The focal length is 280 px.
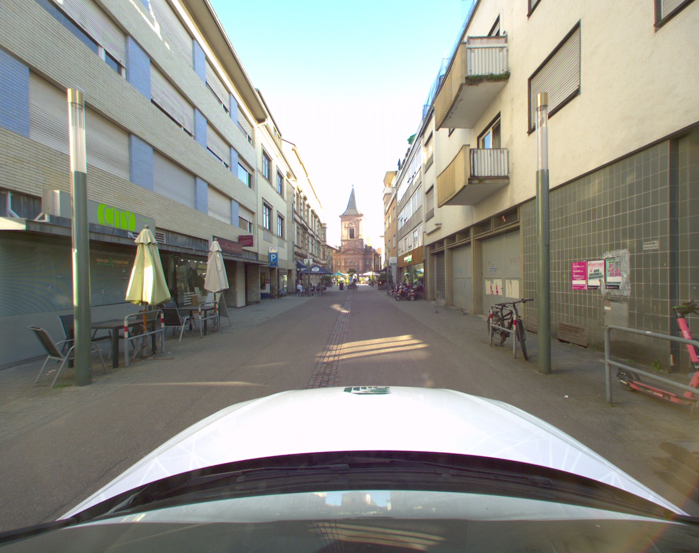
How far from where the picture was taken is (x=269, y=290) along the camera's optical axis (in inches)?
934

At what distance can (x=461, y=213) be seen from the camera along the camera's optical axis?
12398mm

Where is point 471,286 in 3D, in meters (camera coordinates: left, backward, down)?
(-5.68, -12.73, 0.48)

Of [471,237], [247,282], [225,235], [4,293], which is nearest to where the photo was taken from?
[4,293]

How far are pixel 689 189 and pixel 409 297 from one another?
15778 mm

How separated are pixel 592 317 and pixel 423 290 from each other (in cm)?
1359

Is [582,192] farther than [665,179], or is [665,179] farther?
[582,192]

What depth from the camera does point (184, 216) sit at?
35.8 feet

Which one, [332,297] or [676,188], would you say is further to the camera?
[332,297]

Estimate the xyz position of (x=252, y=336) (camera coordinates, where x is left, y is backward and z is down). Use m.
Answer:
(2.69, -7.94, 1.66)

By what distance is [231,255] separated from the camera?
13.7 metres

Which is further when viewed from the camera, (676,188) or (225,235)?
(225,235)

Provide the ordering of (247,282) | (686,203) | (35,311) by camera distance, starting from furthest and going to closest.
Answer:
(247,282), (35,311), (686,203)

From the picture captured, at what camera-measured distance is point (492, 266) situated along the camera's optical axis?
1066 cm

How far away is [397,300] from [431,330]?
11.3 m

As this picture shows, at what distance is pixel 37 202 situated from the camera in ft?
19.9

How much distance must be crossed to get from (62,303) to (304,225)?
29.9 meters

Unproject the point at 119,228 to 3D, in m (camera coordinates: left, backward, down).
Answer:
(5.50, -7.04, -1.13)

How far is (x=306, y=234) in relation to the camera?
1514 inches

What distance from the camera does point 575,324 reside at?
6.04m

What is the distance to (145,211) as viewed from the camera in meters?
8.92

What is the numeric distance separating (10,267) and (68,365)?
6.62 ft

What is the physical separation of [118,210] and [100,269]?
165 cm
